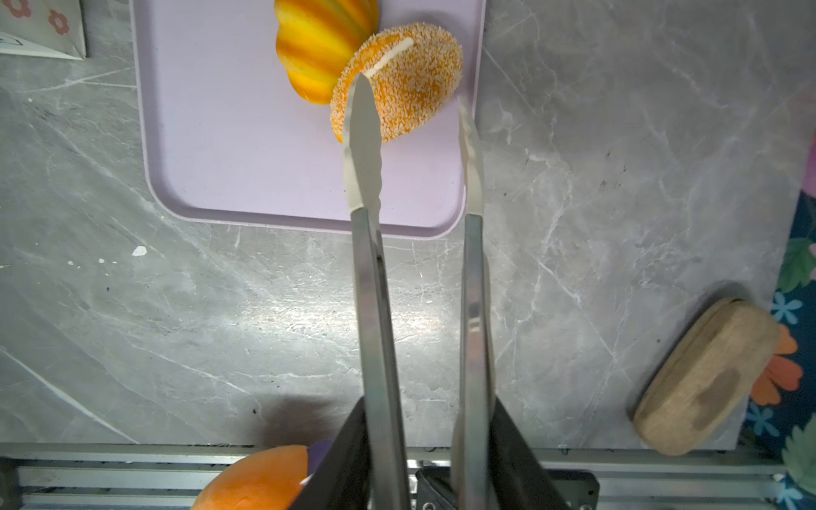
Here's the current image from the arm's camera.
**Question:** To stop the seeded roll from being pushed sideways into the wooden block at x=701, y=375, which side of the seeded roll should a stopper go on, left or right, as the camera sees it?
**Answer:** right

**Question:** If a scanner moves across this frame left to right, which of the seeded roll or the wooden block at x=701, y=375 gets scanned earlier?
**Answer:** the seeded roll

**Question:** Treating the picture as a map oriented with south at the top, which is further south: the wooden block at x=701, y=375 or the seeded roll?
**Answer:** the seeded roll

